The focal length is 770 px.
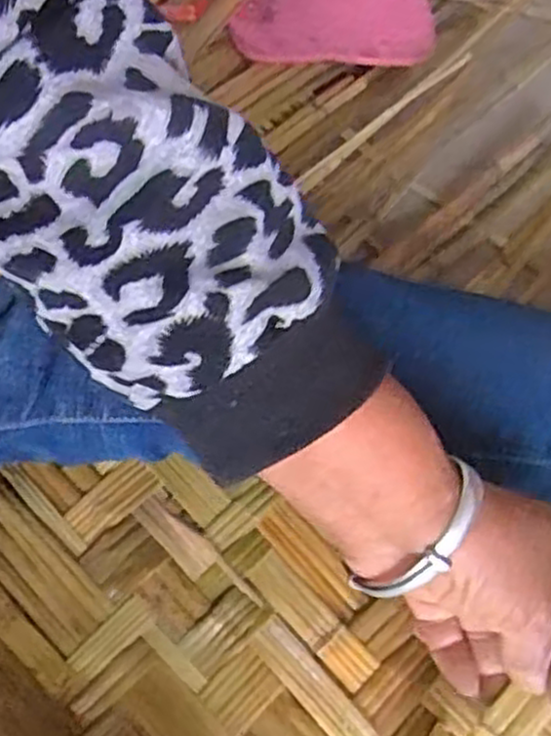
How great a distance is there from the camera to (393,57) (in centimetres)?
62.3

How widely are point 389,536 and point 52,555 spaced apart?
172mm

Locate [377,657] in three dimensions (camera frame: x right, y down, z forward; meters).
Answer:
(0.049, 0.145, 0.388)

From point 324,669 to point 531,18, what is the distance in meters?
0.606

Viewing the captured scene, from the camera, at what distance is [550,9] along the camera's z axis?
2.454ft

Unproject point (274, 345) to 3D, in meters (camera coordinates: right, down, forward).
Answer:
(-0.002, -0.007, 0.276)

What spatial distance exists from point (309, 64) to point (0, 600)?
1.474 ft

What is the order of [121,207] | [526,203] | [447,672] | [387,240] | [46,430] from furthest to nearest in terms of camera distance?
1. [526,203]
2. [387,240]
3. [447,672]
4. [46,430]
5. [121,207]

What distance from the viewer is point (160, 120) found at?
240 millimetres

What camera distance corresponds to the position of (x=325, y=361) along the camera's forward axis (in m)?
0.286

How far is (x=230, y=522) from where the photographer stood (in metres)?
0.399

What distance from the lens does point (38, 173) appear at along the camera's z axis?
25.2cm

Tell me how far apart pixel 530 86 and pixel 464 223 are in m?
0.158

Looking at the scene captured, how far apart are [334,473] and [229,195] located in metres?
0.110

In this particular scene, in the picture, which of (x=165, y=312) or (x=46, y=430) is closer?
(x=165, y=312)

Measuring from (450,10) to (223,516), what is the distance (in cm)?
53.7

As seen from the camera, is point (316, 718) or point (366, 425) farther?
point (316, 718)

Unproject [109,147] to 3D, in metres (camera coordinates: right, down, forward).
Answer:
(-0.053, -0.069, 0.242)

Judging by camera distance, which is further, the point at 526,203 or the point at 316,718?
the point at 526,203

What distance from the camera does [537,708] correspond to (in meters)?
0.353

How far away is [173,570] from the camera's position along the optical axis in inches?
14.94

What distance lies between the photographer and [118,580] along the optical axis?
1.213 feet

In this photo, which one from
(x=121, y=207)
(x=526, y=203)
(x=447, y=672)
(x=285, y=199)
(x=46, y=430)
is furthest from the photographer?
(x=526, y=203)
